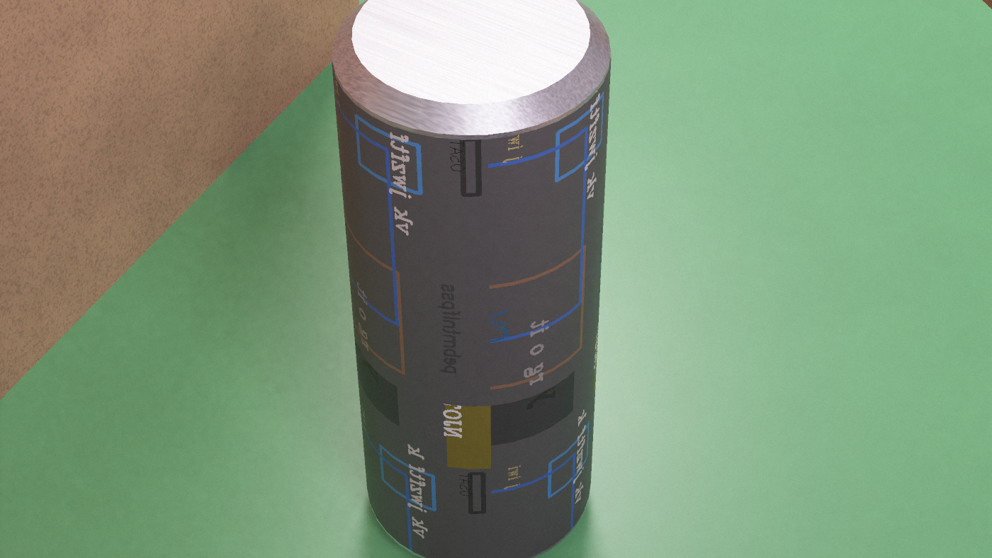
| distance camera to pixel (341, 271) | 0.49 meters. |
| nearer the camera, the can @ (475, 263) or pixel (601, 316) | The can @ (475, 263). |
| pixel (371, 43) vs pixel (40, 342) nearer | Pixel (371, 43). |
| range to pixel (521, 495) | 0.39 meters. |
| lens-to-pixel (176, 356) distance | 0.47 meters. |
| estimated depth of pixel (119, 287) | 0.48 meters. |
